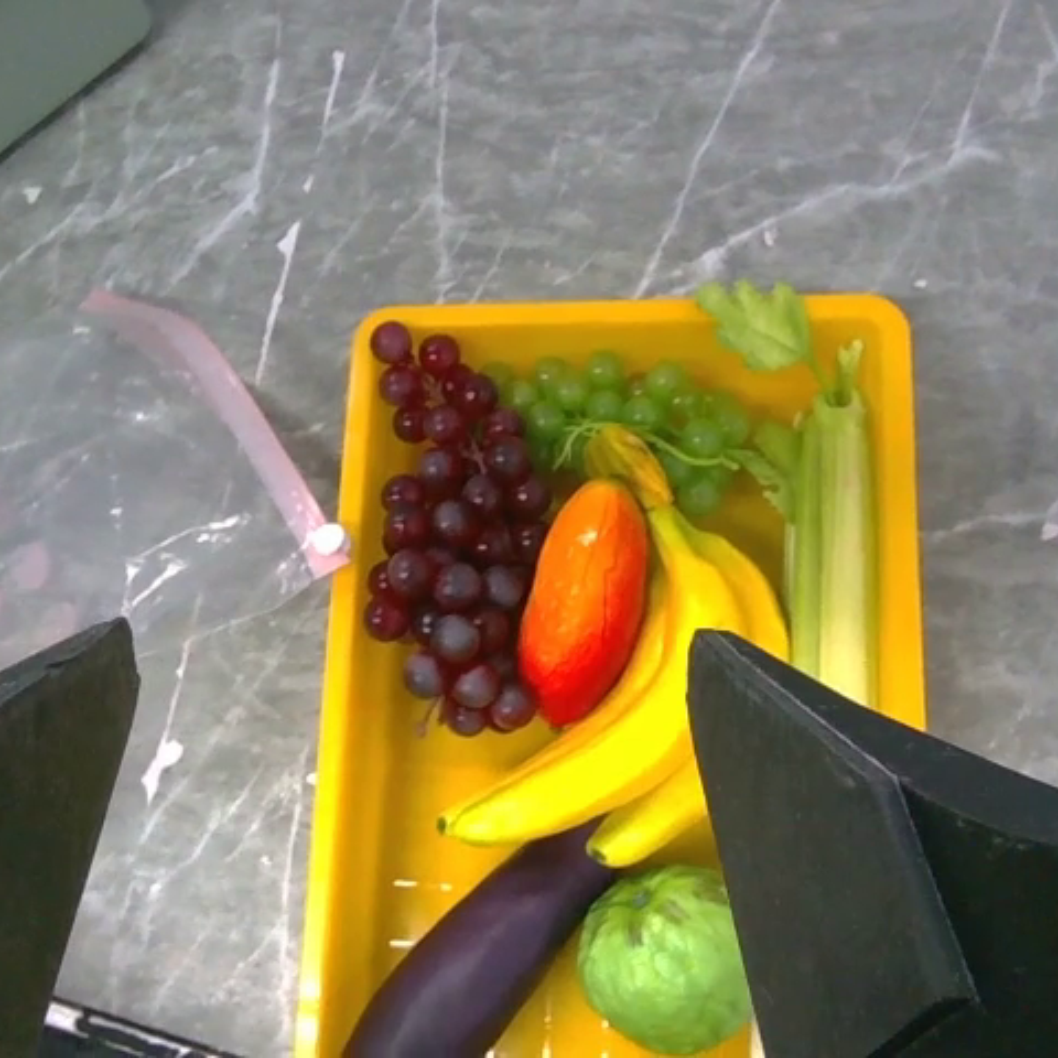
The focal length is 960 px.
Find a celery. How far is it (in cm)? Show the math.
Location: (810, 468)
Endpoints: (770, 291), (874, 685)
Size in the image = √((874 − 770)² + (685 − 291)²) = 407 px
Physical size ≈ 17.3 cm
Distance = focal length × physical size ÷ size in the image = 960 × 17.3 ÷ 407 = 40.8 cm
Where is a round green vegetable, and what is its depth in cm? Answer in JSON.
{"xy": [660, 948], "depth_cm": 36.3}
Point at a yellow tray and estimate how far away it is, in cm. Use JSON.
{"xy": [393, 871], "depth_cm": 45.1}
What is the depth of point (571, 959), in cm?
43.0
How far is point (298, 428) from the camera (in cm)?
52.0
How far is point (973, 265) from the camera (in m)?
0.47
